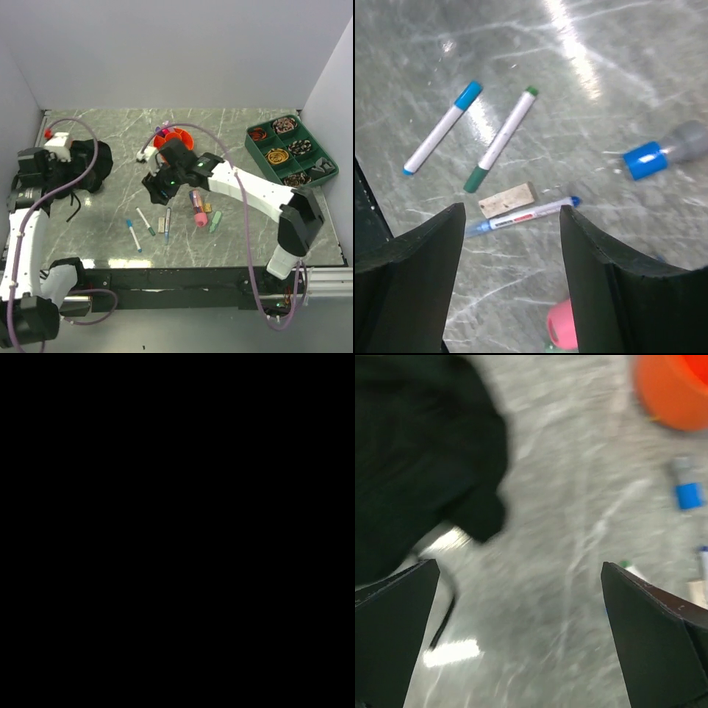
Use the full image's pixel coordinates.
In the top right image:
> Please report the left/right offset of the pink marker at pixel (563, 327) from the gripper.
Right: 4.5 cm.
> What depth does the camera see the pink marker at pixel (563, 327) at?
26.8 cm.
